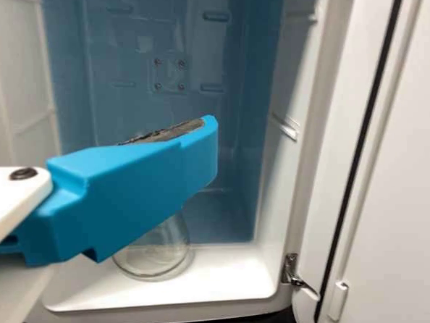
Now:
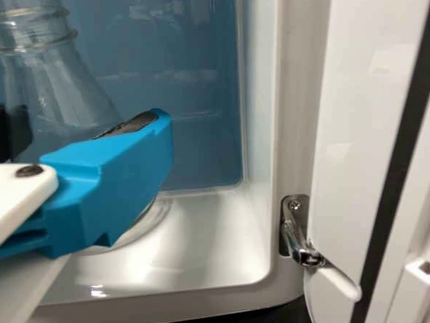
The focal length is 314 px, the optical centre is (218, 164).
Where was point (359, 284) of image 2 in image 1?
[319, 293]
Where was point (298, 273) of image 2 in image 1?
[290, 292]
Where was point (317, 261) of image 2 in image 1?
[301, 284]
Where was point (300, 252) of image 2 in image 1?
[293, 279]
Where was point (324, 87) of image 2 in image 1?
[308, 212]
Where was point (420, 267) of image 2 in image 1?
[340, 284]
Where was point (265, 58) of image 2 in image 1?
[283, 193]
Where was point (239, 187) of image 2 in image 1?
[251, 244]
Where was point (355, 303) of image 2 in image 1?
[317, 302]
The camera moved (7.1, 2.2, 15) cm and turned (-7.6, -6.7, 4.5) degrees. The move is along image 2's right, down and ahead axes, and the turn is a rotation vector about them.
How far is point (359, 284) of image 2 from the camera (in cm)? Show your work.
Match in image 1: (319, 293)
Lens distortion: small
Without the rotation = (319, 293) rotated by (7.6, 6.7, -4.5) degrees = (364, 242)
Shift in y = 242 - 284 = -42 px
Pixels from centre = 242 - 164 = 78 px
Depth = (focal length × move down - pixels from centre × move ahead) / shift = (314 × 2.2 - 78 × 15) / (-42) = (690.8 - 1170) / (-42) = -479.2 / (-42) = 11.4 cm
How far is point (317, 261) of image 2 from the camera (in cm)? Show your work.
Match in image 1: (301, 284)
Lens distortion: small
Without the rotation = (301, 284) rotated by (7.6, 6.7, -4.5) degrees = (345, 234)
Shift in x = 345 - 317 = 28 px
Pixels from centre = 345 - 218 = 127 px
Depth = (focal length × move right - pixels from centre × move ahead) / shift = (314 × 7.1 - 127 × 15) / 28 = (2229.4 - 1905) / 28 = 324.4 / 28 = 11.6 cm
